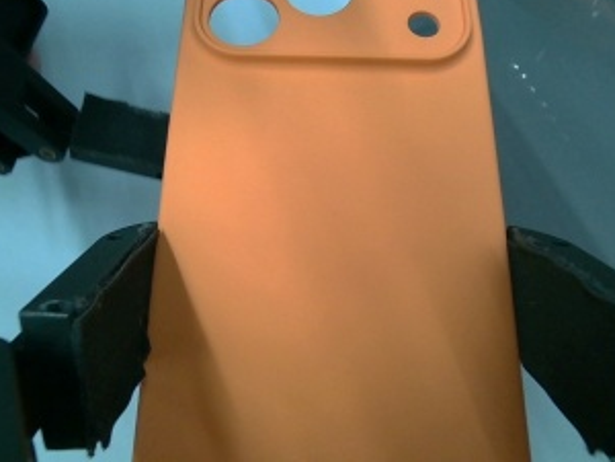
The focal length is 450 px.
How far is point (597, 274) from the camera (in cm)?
6.8
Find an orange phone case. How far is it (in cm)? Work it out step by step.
Position in the image: (335, 356)
Edge pixels: (160, 215), (501, 215)
Apparent span = 501 - 160 = 341 px
Actual span ~ 6.4 cm
Distance from the camera = focal length * actual span / apparent span = 450 * 6.4 / 341 = 8.4 cm
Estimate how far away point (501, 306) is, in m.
0.080
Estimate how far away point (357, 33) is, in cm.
9.2
